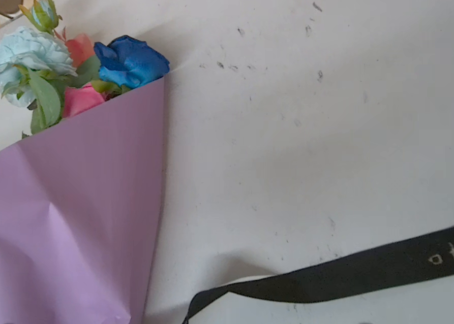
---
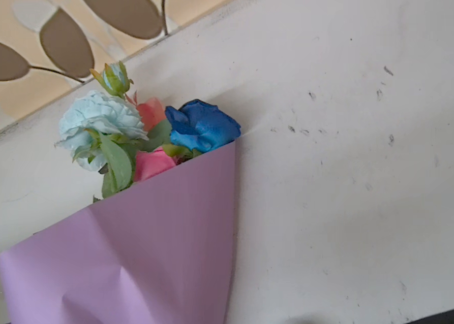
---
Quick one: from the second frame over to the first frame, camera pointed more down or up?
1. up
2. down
2
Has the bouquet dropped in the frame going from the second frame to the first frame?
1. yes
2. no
2
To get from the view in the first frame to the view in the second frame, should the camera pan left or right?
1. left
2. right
1
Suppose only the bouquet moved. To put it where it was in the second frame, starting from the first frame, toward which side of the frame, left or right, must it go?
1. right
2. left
1
